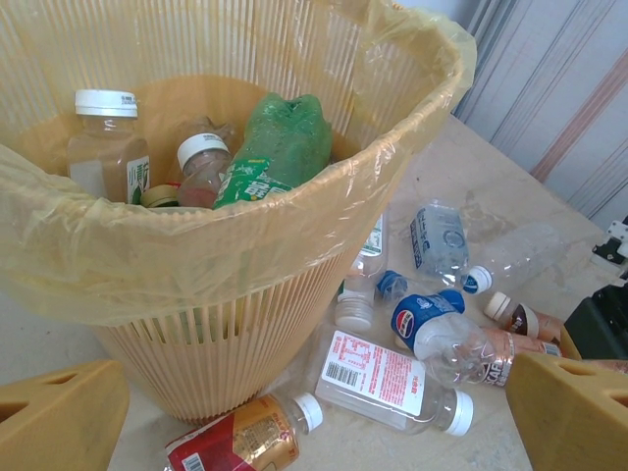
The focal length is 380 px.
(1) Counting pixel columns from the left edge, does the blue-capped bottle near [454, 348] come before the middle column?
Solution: no
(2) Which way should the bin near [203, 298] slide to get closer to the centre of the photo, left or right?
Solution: right
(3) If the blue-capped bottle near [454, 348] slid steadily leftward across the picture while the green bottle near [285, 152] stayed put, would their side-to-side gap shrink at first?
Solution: yes
